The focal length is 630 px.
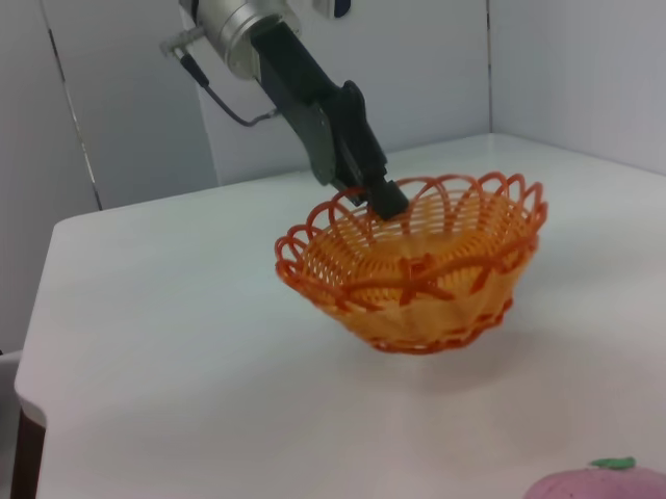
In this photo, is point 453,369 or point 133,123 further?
point 133,123

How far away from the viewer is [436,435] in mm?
305

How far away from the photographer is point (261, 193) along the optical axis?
751mm

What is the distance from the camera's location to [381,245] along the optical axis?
40.6 cm

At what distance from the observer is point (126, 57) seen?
100.5 centimetres

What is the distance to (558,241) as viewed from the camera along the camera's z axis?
50.5cm

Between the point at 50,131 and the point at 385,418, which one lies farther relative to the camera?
the point at 50,131

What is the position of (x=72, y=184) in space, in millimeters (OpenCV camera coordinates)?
(-449, -112, 1067)

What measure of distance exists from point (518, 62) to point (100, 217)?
21.42 inches

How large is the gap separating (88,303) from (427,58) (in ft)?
1.764

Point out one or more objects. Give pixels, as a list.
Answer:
- peach [598, 484]
- basket [416, 265]

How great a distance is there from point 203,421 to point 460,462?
138mm

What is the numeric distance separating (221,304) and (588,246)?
285 mm

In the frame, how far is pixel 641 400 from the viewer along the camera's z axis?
0.310m

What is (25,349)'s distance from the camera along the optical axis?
0.444 metres

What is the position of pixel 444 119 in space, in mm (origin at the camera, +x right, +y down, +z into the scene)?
(145, -182, 867)

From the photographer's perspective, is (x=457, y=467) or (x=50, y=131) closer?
(x=457, y=467)

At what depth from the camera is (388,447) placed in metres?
0.301
